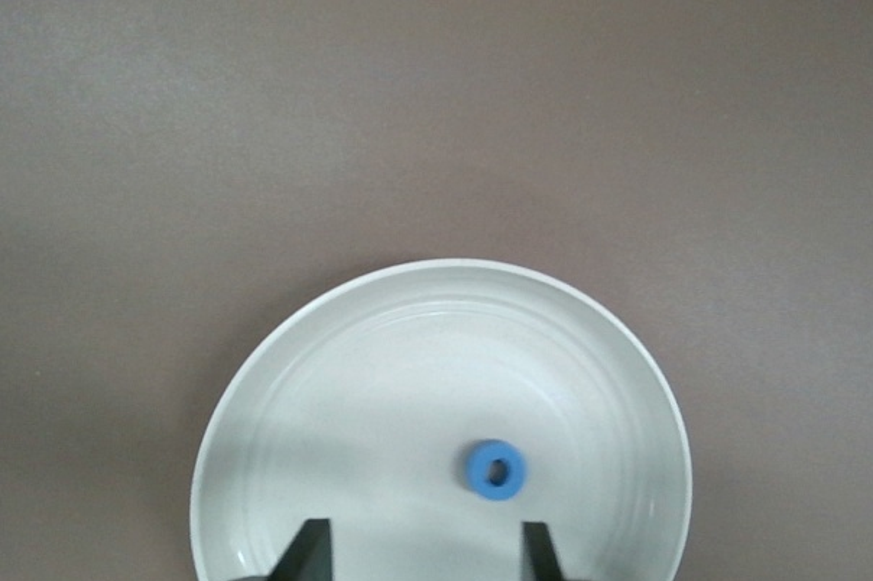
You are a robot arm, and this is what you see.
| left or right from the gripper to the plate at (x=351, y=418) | left |
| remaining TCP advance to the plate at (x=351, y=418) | 6.9 cm |
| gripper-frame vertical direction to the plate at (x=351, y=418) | up |
